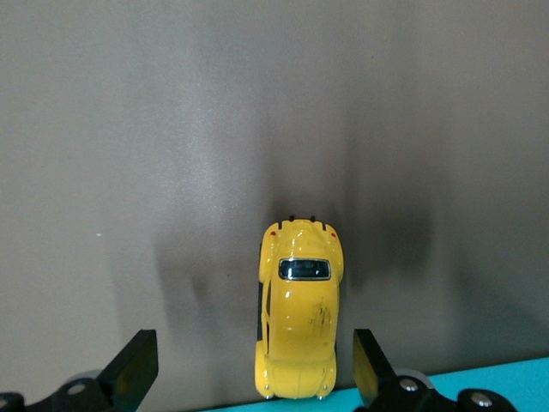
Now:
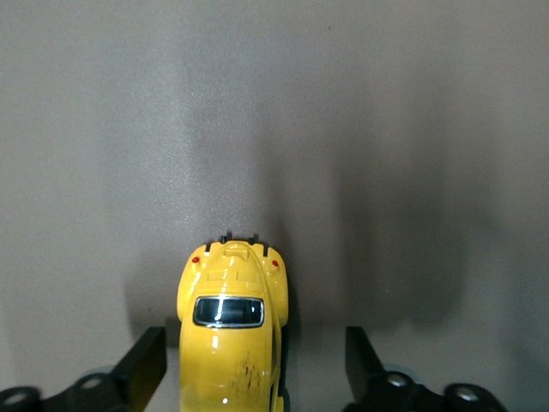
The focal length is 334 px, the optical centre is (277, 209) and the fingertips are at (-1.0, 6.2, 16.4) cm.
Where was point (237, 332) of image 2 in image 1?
[312, 283]
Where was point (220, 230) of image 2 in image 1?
[286, 212]
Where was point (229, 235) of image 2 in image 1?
[294, 215]
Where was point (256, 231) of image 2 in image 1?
[313, 213]
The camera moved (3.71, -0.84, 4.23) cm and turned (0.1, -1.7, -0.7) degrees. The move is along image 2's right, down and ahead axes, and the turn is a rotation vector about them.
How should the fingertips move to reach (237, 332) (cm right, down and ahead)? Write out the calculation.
Same point in image 1: (312, 283)
Lens distortion: small
Corrected for the turn = (312, 283) rotated by (-0.1, 1.7, 0.7) degrees = (321, 284)
Disparity in x = 321 - 237 = 84 px
Pixels from centre = 321 - 277 = 44 px
Depth = (focal length * move right - pixels from centre * move ahead) / disparity = (334 * 3.71 - 44 * 4.23) / 84 = (1239.14 - 186.12) / 84 = 1053.02 / 84 = 12.5 cm
Right of the camera = (x - centre x) * depth / focal length = (237 - 277) * 12.5 / 334 = -1.5 cm
Down from the camera = (y - centre y) * depth / focal length = (332 - 209) * 12.5 / 334 = 4.6 cm
Offset = (right, down, depth) - fingertips = (-1.5, 4.6, 12.5) - (-1.0, 6.2, 16.4) = (-0.5, -1.6, -3.9) cm
Is that point where the fingertips would close? no
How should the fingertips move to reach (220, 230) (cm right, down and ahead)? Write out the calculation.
Same point in image 1: (286, 212)
Lens distortion: small
Corrected for the turn = (286, 212) rotated by (-0.1, 1.7, 0.7) degrees = (296, 213)
Disparity in x = 296 - 220 = 76 px
Pixels from centre = 296 - 277 = 19 px
Depth = (focal length * move right - pixels from centre * move ahead) / disparity = (334 * 3.71 - 19 * 4.23) / 76 = (1239.14 - 80.37) / 76 = 1158.77 / 76 = 15.2 cm
Right of the camera = (x - centre x) * depth / focal length = (220 - 277) * 15.2 / 334 = -2.6 cm
Down from the camera = (y - centre y) * depth / focal length = (230 - 209) * 15.2 / 334 = 1.0 cm
Offset = (right, down, depth) - fingertips = (-2.6, 1.0, 15.2) - (-1.0, 6.2, 16.4) = (-1.6, -5.2, -1.2) cm
Is that point where the fingertips would close? no
